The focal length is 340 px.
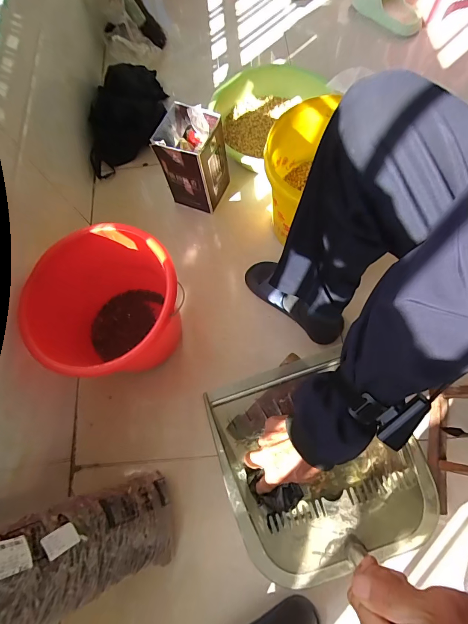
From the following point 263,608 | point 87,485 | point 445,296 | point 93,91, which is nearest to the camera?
point 445,296

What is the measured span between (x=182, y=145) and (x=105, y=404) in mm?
606

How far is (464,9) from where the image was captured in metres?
1.041

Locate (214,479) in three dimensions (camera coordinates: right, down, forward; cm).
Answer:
(-4.1, 34.8, 70.1)

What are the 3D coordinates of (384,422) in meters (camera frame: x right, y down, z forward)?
(0.174, 0.127, 0.391)

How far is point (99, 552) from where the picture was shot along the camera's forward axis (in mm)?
494

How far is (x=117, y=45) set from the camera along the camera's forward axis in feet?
3.264

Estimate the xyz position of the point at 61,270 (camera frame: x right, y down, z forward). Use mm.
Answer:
(-332, -80, 651)

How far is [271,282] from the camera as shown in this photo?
0.661 meters

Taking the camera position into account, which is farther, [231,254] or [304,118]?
[231,254]

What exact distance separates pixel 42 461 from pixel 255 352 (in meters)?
0.474

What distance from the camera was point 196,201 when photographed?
33.88 inches

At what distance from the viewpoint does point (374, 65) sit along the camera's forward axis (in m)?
1.238

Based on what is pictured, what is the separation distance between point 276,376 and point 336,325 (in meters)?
0.197

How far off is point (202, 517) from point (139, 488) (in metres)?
0.167

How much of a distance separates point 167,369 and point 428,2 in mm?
1413

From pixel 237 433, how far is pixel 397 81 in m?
0.495

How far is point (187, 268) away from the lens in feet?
2.801

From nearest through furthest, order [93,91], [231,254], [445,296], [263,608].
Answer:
[445,296] < [263,608] < [231,254] < [93,91]

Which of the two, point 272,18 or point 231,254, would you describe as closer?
point 231,254

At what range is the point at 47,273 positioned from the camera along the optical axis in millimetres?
636

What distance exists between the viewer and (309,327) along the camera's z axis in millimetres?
718
